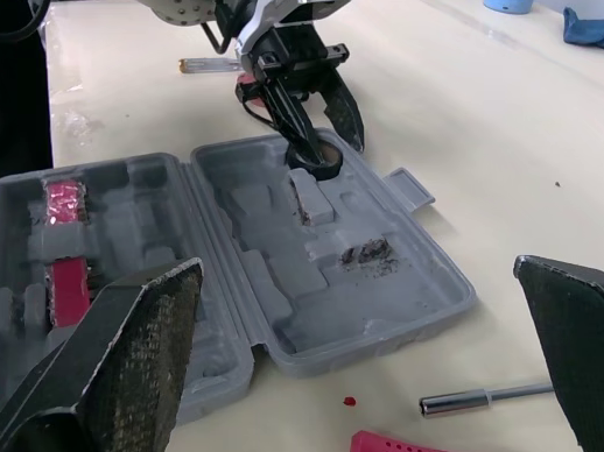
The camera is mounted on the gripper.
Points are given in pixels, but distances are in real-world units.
The segment joining the point at (351, 397) and the point at (552, 297) has a length of 0.149 m.
In terms of distance to the camera, between the point at (170, 295) and the point at (272, 191) the larger belongs to the point at (272, 191).
The 3D distance between the point at (53, 178) and the point at (170, 295) comes to 0.271 m.
